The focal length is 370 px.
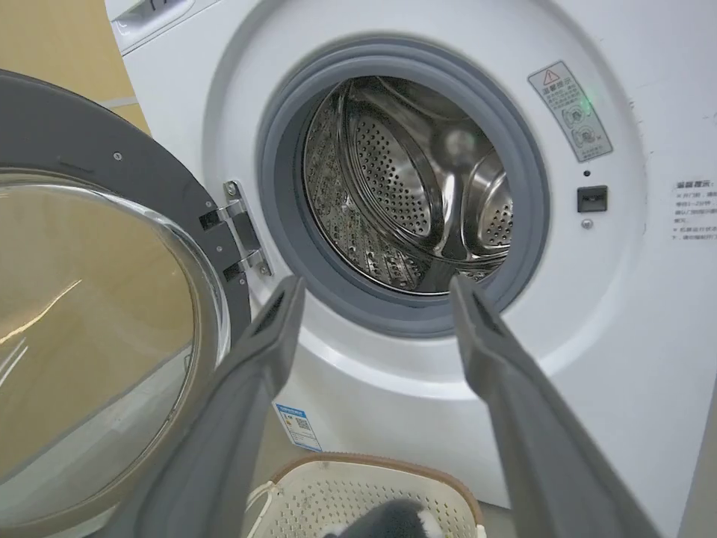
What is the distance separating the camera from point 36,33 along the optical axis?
29.05 inches

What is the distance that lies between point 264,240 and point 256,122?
160mm

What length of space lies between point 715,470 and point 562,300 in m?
0.457

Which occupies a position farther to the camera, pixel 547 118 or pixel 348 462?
pixel 348 462

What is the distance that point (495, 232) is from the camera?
2.304 ft

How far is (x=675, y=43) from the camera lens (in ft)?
0.711

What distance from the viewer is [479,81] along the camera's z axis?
0.298m

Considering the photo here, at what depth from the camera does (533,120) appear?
29.2 centimetres

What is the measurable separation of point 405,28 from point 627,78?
0.176 m

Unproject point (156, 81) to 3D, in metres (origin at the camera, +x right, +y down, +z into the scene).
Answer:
(-0.249, -0.230, 0.447)

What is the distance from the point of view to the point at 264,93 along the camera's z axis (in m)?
0.399

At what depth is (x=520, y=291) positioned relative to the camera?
36.7 centimetres

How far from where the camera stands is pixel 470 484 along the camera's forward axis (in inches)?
20.98

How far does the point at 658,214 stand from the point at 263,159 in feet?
1.312

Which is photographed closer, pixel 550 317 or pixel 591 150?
pixel 591 150

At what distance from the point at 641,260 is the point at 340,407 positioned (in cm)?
46.2

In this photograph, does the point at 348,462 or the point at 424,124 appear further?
the point at 424,124

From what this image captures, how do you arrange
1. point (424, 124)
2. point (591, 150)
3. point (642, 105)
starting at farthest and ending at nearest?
point (424, 124)
point (591, 150)
point (642, 105)

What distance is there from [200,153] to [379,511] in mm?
519

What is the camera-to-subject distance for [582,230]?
313 millimetres

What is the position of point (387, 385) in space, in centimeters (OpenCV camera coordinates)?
(4.0, 16.5, 51.5)

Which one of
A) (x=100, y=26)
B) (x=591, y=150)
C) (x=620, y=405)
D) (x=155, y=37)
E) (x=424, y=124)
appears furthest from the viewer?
(x=100, y=26)

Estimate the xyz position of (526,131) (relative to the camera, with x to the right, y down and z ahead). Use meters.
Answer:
(0.140, -0.115, 0.298)
